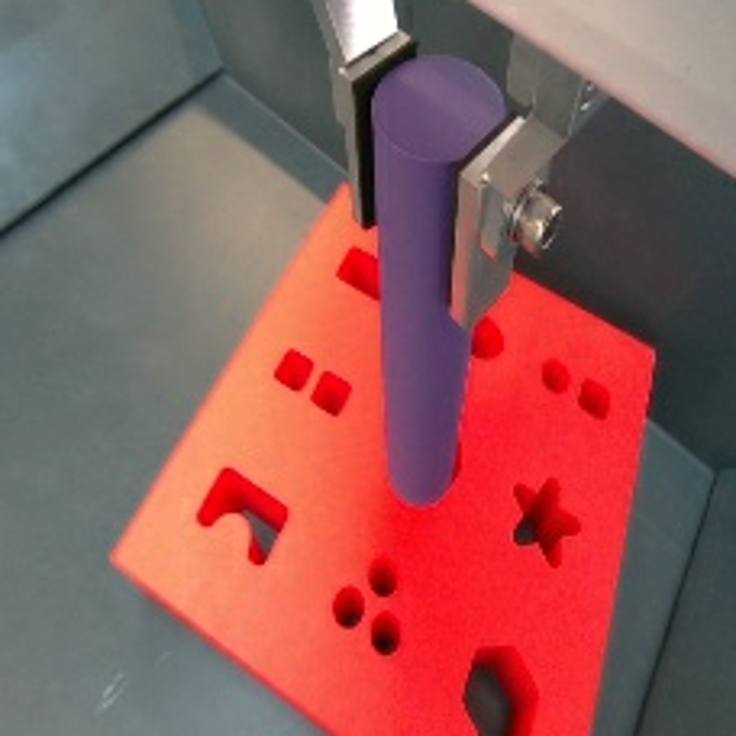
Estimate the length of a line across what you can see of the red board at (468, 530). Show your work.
Physical size: about 22.9 cm
Endpoints: (216, 387), (611, 612)
Size in the image = sqrt((611 - 216)^2 + (612 - 387)^2) = 455 px
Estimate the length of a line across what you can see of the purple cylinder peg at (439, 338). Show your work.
Physical size: about 14.8 cm
Endpoints: (439, 59), (439, 495)
Size in the image = 495 - 59 = 436 px
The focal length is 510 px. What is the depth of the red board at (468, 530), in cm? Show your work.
Distance = focal length * physical size / size in the image = 510 * 22.9 / 455 = 25.7 cm
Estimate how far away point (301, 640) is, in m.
0.23
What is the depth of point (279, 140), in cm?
44.9
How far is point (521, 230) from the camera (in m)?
0.11
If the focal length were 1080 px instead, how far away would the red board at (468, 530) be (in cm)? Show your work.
Distance = focal length * physical size / size in the image = 1080 * 22.9 / 455 = 54.4 cm
